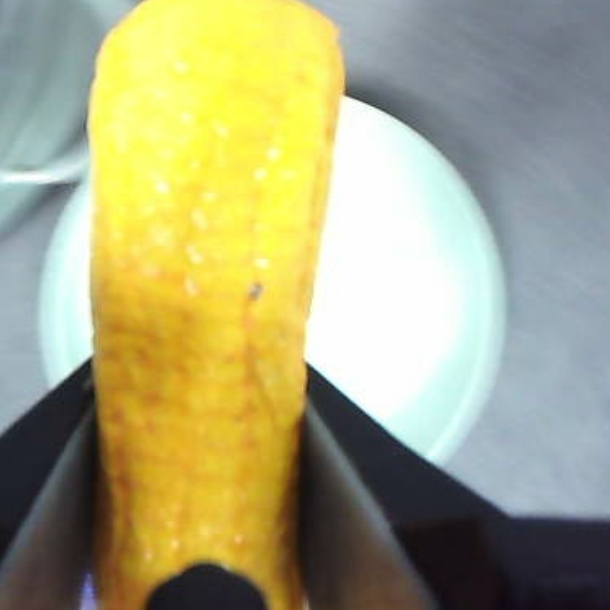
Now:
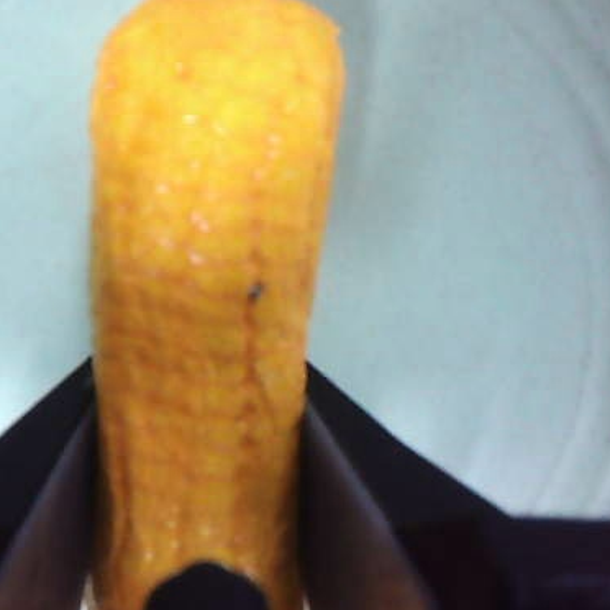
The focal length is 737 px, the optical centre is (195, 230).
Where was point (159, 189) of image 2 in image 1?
moved
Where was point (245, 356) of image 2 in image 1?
moved
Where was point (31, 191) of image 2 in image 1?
hidden
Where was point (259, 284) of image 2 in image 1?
moved
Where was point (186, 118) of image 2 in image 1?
moved
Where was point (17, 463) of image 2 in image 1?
on the gripper
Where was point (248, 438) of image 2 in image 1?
moved
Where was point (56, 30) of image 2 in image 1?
hidden
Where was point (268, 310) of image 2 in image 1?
moved
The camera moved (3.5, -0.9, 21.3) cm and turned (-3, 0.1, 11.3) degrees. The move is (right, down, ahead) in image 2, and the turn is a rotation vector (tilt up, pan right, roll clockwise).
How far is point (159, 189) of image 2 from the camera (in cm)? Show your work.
Match in image 1: it moved, so can't triangulate
Estimated depth: about 9.3 cm
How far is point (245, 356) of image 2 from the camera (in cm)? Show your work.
Match in image 1: it moved, so can't triangulate
Estimated depth: about 9.4 cm
